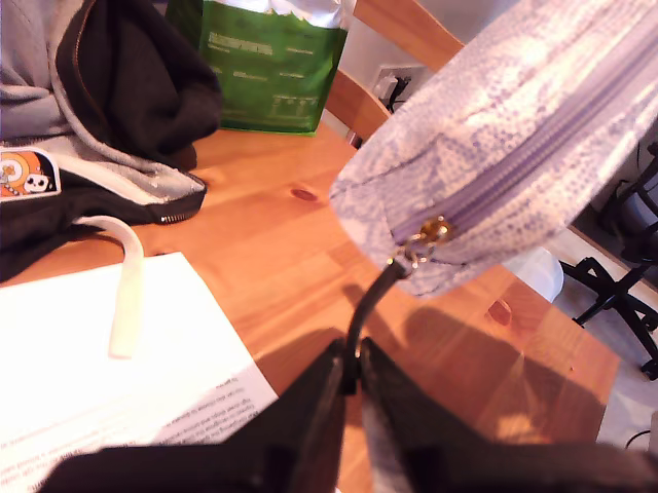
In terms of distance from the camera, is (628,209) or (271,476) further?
(628,209)

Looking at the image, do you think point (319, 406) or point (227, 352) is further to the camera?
point (227, 352)

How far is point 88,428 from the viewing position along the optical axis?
0.246m

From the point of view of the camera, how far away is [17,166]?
32.8cm

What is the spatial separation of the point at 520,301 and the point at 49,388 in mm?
433

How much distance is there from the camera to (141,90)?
0.381 metres

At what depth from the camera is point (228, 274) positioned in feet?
1.198

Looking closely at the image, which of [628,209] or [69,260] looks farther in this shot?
[628,209]

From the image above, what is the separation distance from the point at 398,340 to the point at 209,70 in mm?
294

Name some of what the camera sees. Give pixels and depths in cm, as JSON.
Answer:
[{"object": "purple zipper", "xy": [535, 154], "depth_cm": 12.4}]

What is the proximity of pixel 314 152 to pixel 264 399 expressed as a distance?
344mm

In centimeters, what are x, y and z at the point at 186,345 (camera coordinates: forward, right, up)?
(30.4, -9.8, -6.1)

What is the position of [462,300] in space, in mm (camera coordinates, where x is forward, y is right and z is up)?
(463, 125, -48)

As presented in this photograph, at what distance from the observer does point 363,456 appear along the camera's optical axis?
11.73 inches

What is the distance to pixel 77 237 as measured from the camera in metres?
0.332

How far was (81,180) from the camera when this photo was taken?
358 millimetres

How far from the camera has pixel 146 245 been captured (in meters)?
0.353

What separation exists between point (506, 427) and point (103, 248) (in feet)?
1.088
